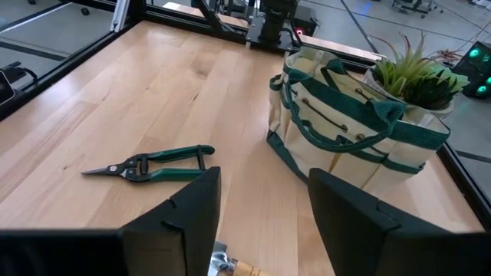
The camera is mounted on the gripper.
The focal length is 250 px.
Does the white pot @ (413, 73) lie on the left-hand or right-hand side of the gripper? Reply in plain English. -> To line up with the white pot @ (413, 73), the gripper must shift right.
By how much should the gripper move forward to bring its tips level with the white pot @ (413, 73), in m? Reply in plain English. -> Looking down the gripper's axis, the fingertips are behind the white pot @ (413, 73) by 0.251 m.
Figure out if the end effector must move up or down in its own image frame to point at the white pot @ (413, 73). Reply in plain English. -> For the fingers to point right at the white pot @ (413, 73), the wrist-cam view says move up.
